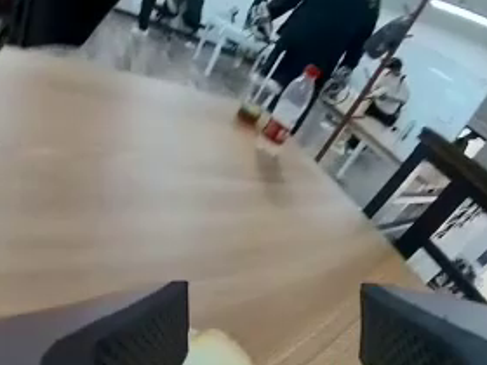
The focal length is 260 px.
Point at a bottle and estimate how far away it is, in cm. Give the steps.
Pixel: (298, 94)
Edge pixels: (265, 149), (315, 66)
Size in pixels = √((315 - 265)² + (149 - 66)²) = 97 px
Physical size ≈ 23.3 cm
Depth = focal length · physical size / size in pixels = 260 · 23.3 / 97 = 62.5 cm
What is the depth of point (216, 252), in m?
0.343
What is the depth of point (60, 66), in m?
0.490
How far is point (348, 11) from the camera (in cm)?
139.5
